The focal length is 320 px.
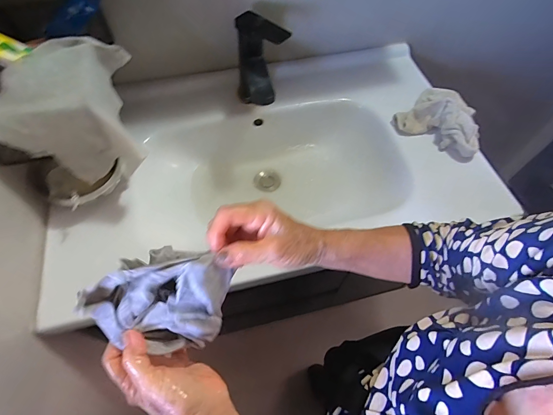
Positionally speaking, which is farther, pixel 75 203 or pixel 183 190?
pixel 183 190

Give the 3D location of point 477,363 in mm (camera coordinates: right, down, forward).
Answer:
(142, 110, 235)

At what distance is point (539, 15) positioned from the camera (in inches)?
34.62

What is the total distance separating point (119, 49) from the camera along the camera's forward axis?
496 millimetres

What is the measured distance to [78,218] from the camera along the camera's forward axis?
0.539 metres

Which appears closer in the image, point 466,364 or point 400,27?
point 466,364

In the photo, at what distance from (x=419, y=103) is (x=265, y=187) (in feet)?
1.229

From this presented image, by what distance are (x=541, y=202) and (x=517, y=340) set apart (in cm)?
185.4

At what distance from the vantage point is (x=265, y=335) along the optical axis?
1.180 metres

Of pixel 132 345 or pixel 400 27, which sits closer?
pixel 132 345

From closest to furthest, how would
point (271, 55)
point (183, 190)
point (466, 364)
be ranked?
point (466, 364), point (183, 190), point (271, 55)

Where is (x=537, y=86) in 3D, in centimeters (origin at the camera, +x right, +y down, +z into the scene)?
(90.6, -42.1, 113.2)

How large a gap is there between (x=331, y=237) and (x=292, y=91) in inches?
19.79

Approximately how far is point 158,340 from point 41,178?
0.352 meters

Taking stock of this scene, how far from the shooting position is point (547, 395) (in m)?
0.186

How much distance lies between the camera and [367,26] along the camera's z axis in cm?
79.7

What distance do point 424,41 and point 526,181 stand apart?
103.5 centimetres

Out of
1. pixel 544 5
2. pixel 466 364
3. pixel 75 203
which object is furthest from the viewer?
pixel 544 5

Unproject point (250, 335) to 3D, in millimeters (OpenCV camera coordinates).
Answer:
(-95, 458, 1176)

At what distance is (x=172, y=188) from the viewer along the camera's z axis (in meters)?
0.642

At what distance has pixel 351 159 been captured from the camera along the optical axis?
727 millimetres

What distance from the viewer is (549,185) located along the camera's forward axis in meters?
1.584

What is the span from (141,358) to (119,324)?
38mm
